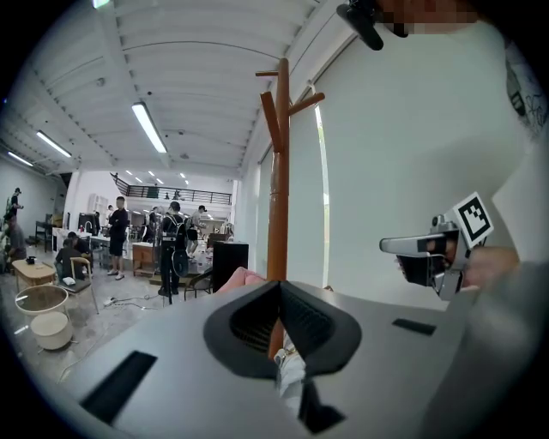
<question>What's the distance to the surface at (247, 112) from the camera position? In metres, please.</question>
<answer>1.588 m.</answer>
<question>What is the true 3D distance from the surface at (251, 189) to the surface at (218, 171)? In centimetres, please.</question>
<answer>139.7 cm.</answer>
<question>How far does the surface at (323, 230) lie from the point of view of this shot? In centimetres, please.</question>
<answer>76.9 cm.</answer>
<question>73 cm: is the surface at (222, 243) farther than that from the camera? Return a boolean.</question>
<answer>True</answer>
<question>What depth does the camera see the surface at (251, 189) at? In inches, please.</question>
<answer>96.4 in.</answer>
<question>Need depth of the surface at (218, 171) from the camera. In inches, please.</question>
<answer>122.4 in.</answer>
